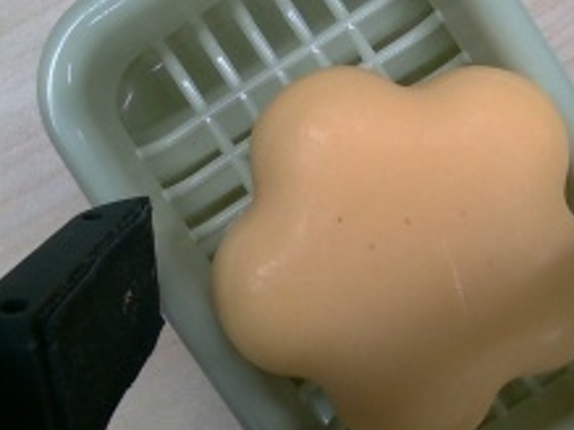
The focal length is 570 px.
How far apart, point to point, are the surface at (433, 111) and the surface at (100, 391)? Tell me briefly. About 2.5 inches.
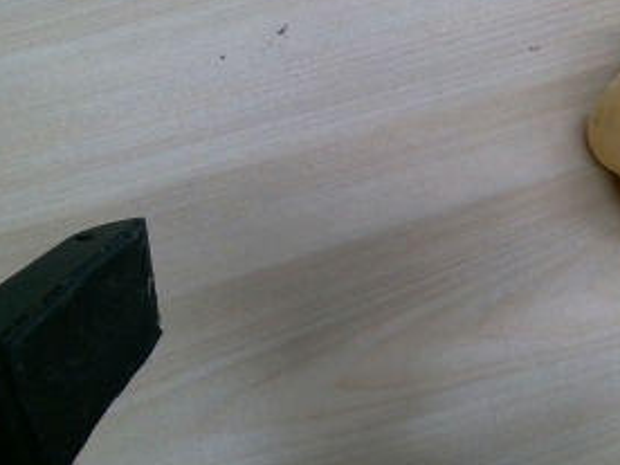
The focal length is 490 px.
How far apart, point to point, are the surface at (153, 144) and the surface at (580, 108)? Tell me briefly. About 5.1 inches.
